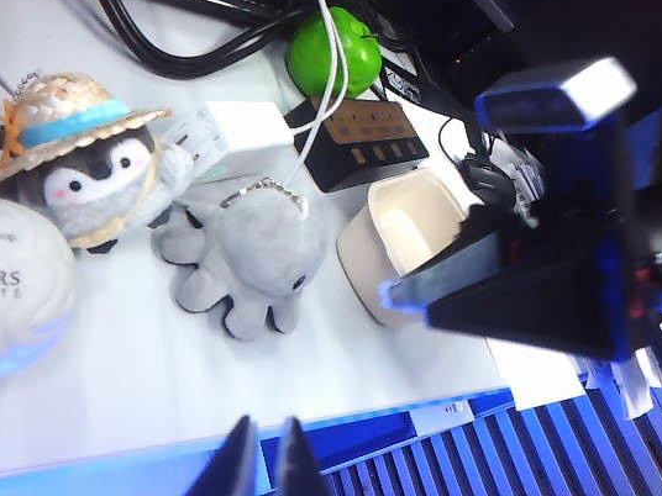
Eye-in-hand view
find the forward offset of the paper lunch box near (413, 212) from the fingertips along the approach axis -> 38.6 cm forward.
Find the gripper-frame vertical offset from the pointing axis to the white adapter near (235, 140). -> 3.9 cm down.
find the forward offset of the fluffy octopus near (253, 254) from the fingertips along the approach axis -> 16.0 cm forward.
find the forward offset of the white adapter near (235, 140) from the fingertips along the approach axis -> 21.7 cm forward.
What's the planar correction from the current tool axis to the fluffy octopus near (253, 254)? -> 2.7 cm left, 7.5 cm down.
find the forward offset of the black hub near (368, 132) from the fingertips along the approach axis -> 39.2 cm forward.
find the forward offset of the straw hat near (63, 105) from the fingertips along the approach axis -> 12.9 cm forward.
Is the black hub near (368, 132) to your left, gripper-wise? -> no
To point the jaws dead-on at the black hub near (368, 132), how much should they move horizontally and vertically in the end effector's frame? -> 4.4 cm right, 10.5 cm down.
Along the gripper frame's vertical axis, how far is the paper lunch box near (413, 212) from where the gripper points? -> 18.2 cm down.
